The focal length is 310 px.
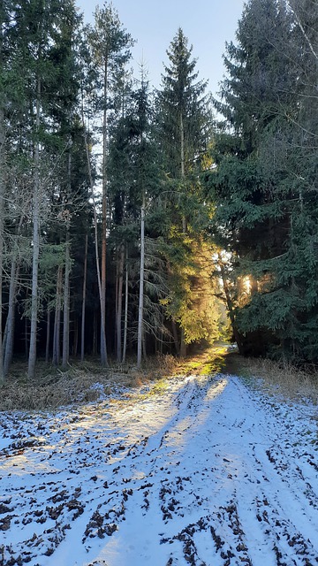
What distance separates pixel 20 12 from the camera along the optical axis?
10.0 metres

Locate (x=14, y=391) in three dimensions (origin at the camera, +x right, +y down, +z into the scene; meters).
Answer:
(-4.05, 3.04, 8.66)

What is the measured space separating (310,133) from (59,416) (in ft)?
30.9

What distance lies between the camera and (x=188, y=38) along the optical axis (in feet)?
62.7

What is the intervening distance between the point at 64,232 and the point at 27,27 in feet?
26.7

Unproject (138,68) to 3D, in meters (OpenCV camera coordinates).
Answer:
(-0.90, -9.25, 13.32)

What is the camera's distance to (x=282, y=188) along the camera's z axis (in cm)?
1115

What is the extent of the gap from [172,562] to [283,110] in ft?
38.7

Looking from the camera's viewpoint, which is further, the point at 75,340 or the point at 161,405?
the point at 75,340

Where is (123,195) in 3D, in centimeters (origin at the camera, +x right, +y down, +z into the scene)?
(-205, -504, 1767)

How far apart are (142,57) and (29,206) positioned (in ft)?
30.3

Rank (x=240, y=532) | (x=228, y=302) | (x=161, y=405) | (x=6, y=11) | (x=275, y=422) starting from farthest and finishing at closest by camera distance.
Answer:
(x=228, y=302) → (x=6, y=11) → (x=161, y=405) → (x=275, y=422) → (x=240, y=532)

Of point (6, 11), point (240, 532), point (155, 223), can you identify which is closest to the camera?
point (240, 532)

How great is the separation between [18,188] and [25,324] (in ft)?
70.2

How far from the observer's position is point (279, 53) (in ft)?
28.9

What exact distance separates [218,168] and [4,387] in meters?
11.2

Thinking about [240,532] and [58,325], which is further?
[58,325]

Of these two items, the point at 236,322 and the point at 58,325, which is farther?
the point at 58,325

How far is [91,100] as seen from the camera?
15.5m

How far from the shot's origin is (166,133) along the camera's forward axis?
18938mm

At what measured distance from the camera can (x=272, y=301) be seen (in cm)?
1128

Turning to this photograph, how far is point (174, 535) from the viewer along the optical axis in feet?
9.20

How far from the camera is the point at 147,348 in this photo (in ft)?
83.9
